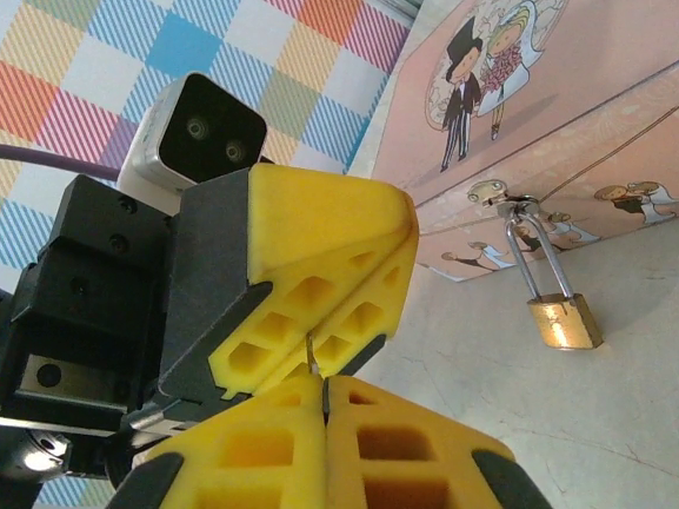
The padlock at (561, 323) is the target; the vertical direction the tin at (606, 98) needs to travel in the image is down.
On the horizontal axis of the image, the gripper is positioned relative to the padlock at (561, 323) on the left.
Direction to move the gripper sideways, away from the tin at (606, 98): left.
